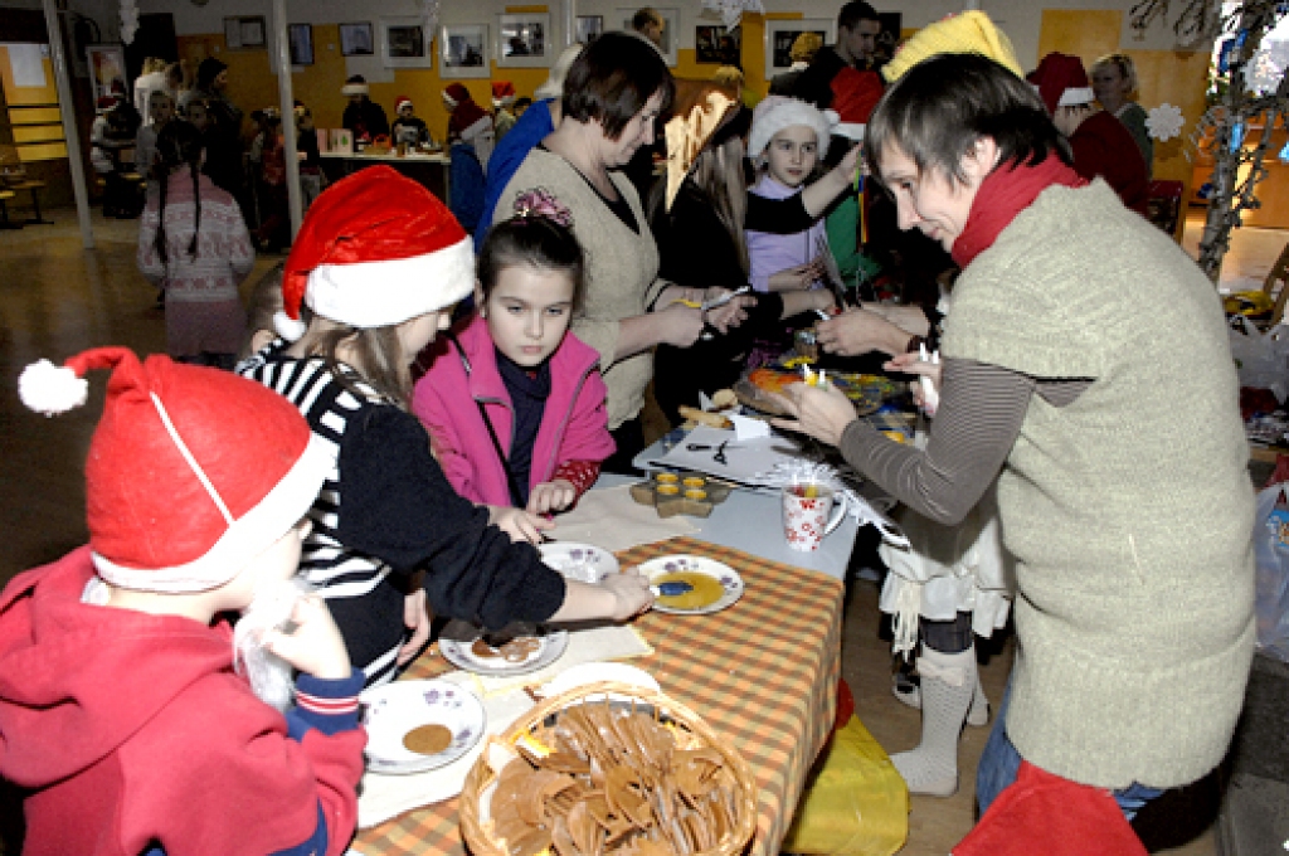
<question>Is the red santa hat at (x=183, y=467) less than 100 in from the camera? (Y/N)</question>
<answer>Y.</answer>
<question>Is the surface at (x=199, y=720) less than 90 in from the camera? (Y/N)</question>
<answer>Y.</answer>
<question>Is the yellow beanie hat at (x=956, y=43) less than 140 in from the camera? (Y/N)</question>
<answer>Y.</answer>
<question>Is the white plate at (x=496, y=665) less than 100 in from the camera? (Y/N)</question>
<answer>Y.</answer>
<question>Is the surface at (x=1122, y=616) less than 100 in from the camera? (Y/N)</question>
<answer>Y.</answer>
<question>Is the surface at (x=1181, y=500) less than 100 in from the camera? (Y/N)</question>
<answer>Y.</answer>
